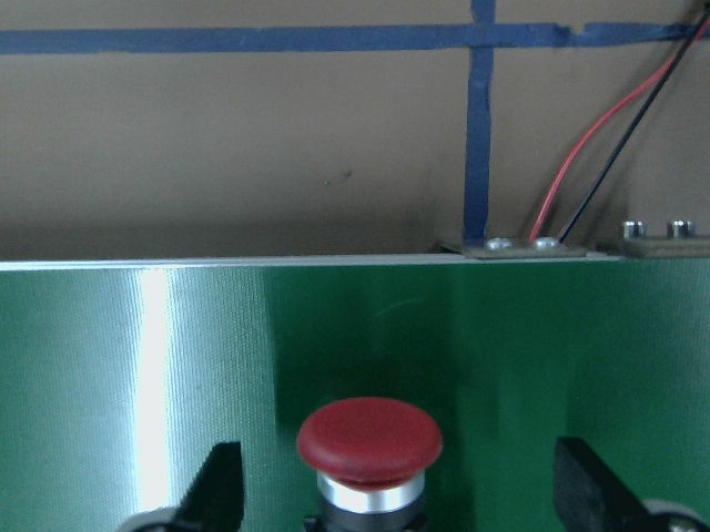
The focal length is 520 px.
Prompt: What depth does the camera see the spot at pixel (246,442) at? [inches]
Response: about 6.5 in

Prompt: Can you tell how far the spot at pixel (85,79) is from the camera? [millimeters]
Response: about 223 mm

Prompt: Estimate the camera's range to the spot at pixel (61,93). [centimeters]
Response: about 22.4 cm

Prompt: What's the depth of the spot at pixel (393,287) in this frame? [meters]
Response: about 0.156 m

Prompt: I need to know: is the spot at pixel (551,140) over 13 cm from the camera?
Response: yes

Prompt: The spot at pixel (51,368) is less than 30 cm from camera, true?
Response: yes

